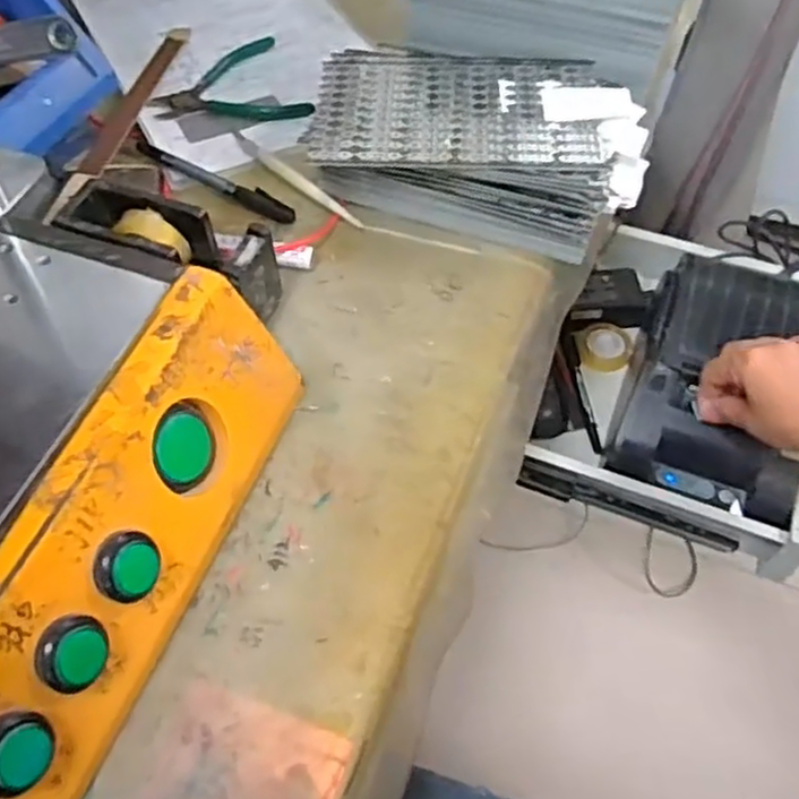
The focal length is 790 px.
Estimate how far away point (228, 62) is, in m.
0.645
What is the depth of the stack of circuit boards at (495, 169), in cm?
56.4
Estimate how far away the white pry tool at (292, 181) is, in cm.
58.8
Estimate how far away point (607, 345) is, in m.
0.747
